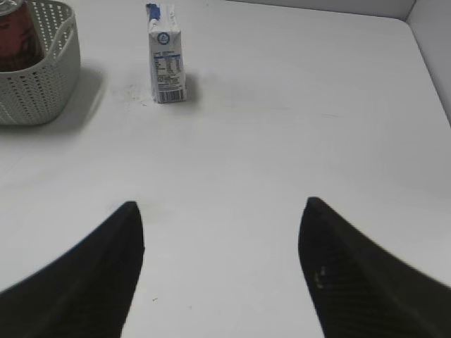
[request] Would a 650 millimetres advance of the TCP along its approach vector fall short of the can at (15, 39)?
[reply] No.
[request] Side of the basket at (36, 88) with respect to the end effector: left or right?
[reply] Left.
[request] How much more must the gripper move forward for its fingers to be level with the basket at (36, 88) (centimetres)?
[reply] 27.8 centimetres.
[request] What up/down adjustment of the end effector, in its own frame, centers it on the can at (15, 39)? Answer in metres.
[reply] Up by 0.034 metres.
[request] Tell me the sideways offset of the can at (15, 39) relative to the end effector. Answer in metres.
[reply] Left by 0.211 metres.
